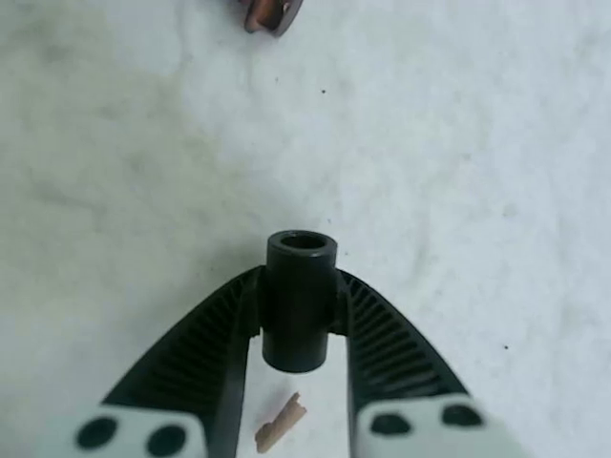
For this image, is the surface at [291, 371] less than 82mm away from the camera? no
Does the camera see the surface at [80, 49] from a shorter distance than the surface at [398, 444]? no
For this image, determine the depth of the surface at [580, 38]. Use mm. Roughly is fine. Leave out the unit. 154
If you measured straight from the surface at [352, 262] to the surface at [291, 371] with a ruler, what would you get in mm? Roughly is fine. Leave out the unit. 42
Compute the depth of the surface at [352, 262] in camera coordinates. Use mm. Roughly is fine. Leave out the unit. 145
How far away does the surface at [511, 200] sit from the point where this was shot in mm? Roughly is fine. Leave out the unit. 153
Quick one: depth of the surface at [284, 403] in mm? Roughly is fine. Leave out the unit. 142
